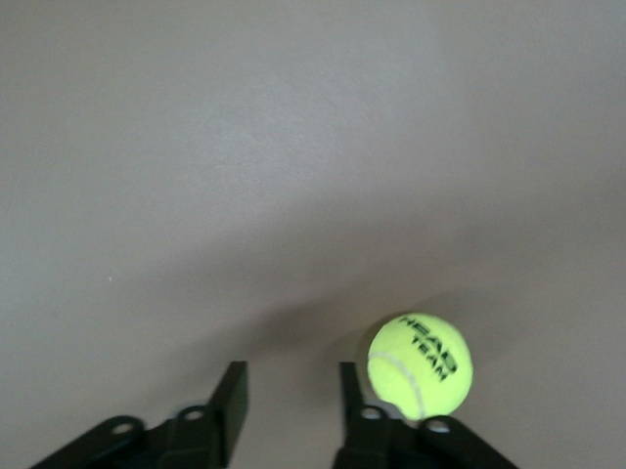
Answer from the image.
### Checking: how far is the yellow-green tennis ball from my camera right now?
22.0 cm

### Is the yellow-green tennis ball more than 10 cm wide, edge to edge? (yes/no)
no

